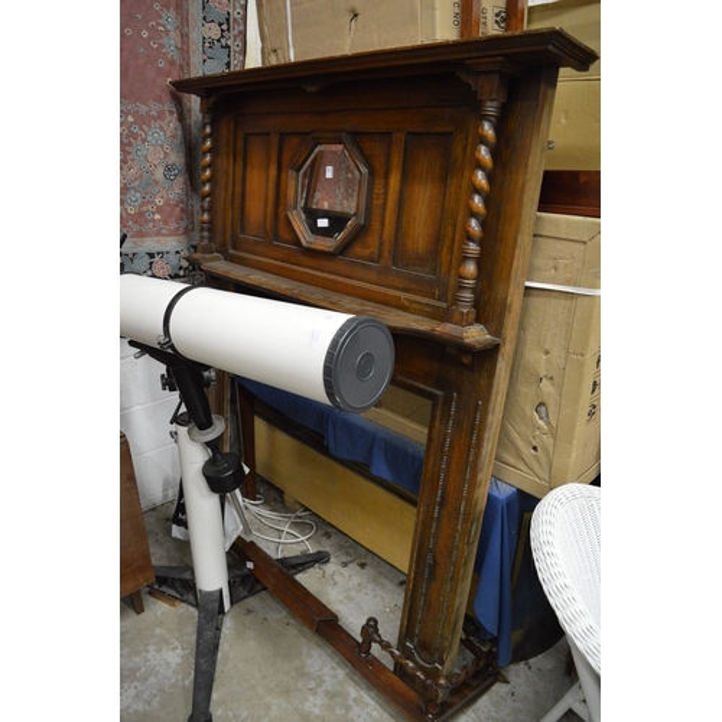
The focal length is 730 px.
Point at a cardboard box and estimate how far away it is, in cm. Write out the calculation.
Position in the image: (543, 367)
Edge pixels: (509, 483), (586, 220)
Span in the image = √((586 - 509)² + (483 - 220)²) = 274 px
Actual span ≈ 68.6 cm
Distance from the camera = focal length × actual span / span in the image = 730 × 68.6 / 274 = 182.8 cm
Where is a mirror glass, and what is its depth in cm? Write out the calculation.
Position in the image: (328, 192)
Edge pixels: (324, 250), (332, 133)
Span in the image = √((332 - 324)² + (250 - 133)²) = 117 px
Actual span ≈ 33.3 cm
Distance from the camera = focal length × actual span / span in the image = 730 × 33.3 / 117 = 207.8 cm
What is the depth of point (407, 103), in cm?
176.4
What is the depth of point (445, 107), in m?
1.699
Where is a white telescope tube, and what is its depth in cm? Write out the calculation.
Position in the image: (262, 340)
Edge pixels: (120, 302), (389, 374)
Span in the image = √((389 - 120)² + (374 - 302)²) = 278 px
Actual span ≈ 58.7 cm
Distance from the camera = focal length × actual span / span in the image = 730 × 58.7 / 278 = 154.1 cm
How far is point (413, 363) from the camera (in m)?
1.866
